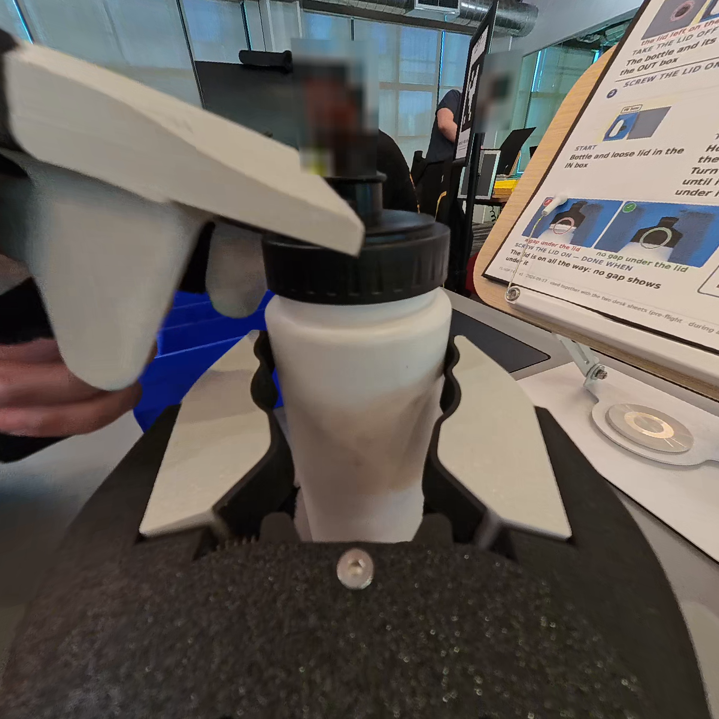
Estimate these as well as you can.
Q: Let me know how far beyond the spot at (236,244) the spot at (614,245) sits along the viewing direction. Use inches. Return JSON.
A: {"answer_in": 3.3}
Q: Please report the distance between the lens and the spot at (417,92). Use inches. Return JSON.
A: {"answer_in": 194.3}
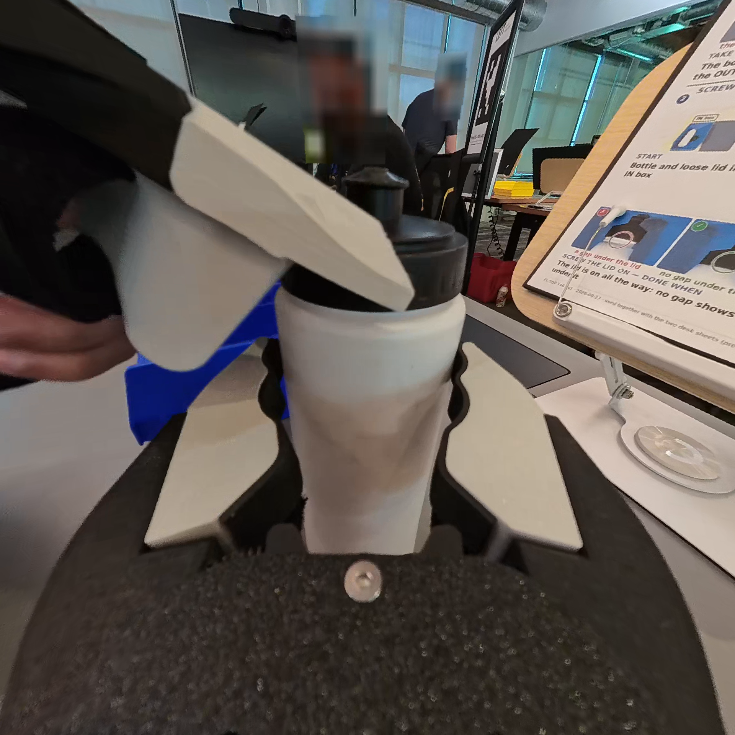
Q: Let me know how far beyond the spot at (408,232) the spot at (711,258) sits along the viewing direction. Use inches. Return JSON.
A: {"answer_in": 4.3}
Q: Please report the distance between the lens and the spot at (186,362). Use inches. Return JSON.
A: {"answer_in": 3.2}
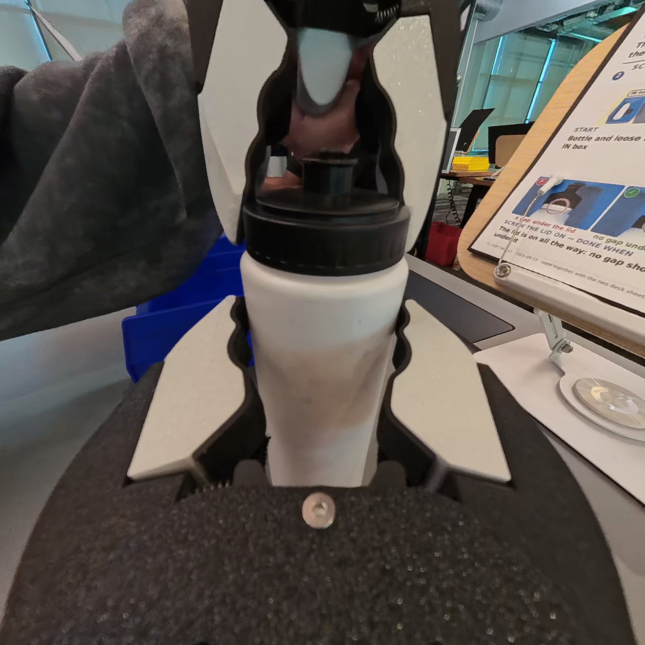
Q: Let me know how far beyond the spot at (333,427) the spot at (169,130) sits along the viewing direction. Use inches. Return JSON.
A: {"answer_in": 1.7}
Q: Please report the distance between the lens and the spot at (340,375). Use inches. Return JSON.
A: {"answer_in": 4.3}
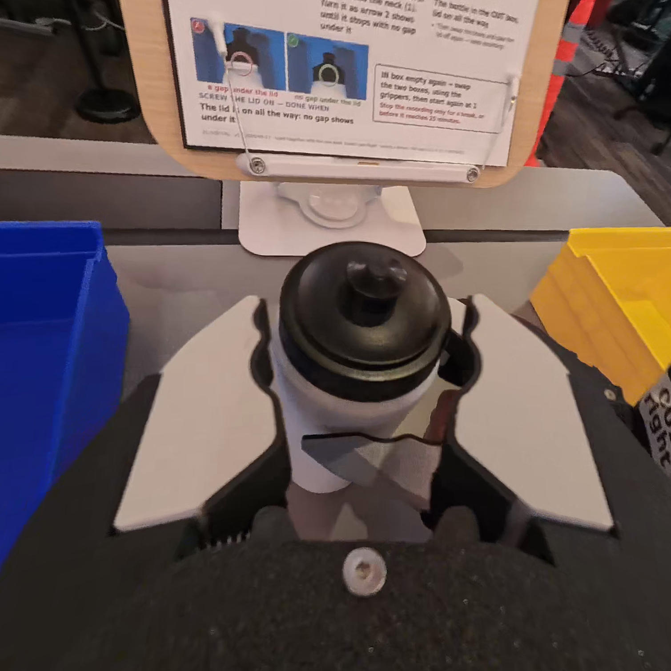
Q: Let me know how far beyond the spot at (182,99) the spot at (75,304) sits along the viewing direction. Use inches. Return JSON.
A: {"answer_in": 2.6}
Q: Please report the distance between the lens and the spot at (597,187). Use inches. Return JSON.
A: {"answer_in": 22.4}
